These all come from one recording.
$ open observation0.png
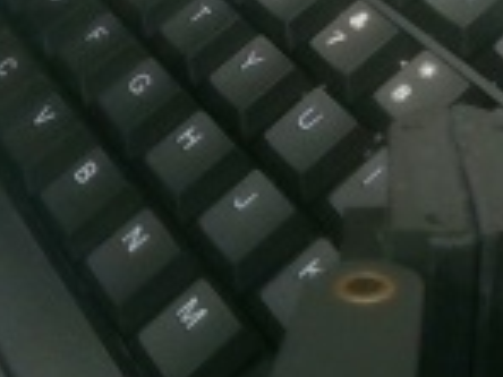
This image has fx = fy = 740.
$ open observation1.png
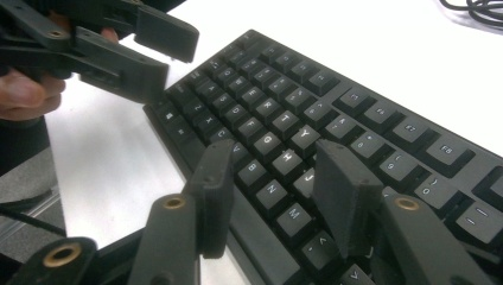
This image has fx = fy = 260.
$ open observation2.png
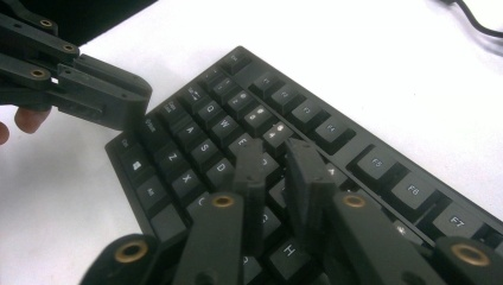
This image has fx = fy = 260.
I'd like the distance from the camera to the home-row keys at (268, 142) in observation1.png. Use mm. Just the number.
160
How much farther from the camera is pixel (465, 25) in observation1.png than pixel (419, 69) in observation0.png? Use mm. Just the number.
69
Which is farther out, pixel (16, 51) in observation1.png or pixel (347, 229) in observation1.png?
pixel (16, 51) in observation1.png
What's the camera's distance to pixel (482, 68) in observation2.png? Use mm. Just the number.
163
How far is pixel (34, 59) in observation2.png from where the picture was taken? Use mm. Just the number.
143
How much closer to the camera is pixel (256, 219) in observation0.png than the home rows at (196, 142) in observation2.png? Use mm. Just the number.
28
